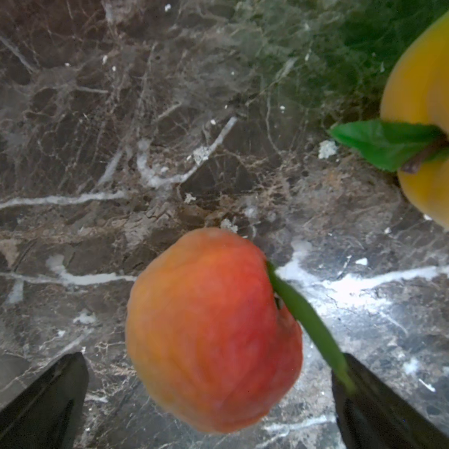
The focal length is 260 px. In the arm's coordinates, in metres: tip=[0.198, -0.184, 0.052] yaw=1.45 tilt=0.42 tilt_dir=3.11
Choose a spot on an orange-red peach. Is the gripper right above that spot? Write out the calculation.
Orange-red peach: at (211, 328)
Where the gripper would land: (207, 363)
Offset right in the picture ≈ 0.002 m
Offset up in the picture ≈ 0.022 m
Picture right, in the arm's axes = (cos(yaw), sin(yaw)) = (cos(1.45), sin(1.45)) = (0.121, 0.993)
Picture up, in the arm's axes = (-sin(yaw), cos(yaw)) = (-0.993, 0.121)
Move = offset right × picture right + offset up × picture up = 0.002 × (0.121, 0.993) + 0.022 × (-0.993, 0.121) = (-0.022, 0.005) m
Goal = tip + move = (0.198, -0.184) + (-0.022, 0.005) = (0.176, -0.179) m
Distance to move = √((-0.022)² + 0.005²) = 0.023 m
Lined up (within 0.02 m)? 0.023 ≥ 0.02, so no
